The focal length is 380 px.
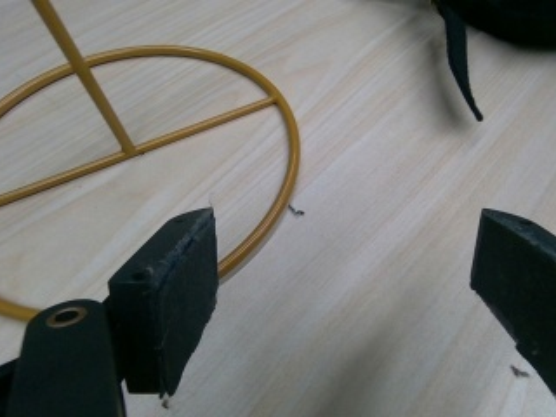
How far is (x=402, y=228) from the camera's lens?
0.155m

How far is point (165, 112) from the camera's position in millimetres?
204

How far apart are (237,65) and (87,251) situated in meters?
0.124

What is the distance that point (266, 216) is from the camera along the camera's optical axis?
6.40 inches

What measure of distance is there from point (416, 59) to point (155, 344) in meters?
0.204

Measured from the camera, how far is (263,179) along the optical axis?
0.175 m

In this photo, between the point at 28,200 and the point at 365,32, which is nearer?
the point at 28,200

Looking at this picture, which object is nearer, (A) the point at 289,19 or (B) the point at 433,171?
(B) the point at 433,171

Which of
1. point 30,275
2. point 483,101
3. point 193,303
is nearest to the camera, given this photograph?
point 193,303

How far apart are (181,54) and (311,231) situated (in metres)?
0.141

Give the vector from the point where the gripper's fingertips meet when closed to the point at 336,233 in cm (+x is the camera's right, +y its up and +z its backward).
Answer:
(0.4, -0.3, -4.5)

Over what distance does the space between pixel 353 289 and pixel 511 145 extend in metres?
0.108

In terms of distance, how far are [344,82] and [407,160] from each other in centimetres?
6.1

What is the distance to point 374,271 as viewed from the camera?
0.146 m

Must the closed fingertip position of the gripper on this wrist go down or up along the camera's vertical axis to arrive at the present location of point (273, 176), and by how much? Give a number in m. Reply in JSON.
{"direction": "up", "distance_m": 0.022}

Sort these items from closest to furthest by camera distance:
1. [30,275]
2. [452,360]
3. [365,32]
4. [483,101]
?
[452,360] → [30,275] → [483,101] → [365,32]

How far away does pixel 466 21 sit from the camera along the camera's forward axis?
0.734 feet

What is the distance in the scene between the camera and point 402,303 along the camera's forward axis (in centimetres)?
13.9

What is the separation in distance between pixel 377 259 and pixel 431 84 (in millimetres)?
110

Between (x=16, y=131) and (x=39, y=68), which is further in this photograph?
(x=39, y=68)

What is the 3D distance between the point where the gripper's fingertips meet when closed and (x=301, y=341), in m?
0.048

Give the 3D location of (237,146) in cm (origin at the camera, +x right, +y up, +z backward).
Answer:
(-1.9, 3.0, -18.7)

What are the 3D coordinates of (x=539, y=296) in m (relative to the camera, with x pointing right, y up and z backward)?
(0.054, -0.018, -0.073)

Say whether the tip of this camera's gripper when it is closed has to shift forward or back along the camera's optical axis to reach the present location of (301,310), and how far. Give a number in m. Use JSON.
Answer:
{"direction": "forward", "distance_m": 0.030}

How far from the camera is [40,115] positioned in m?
0.211

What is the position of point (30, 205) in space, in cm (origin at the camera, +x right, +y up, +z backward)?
(-11.1, 0.1, -18.0)

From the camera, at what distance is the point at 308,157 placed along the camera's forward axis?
179 mm
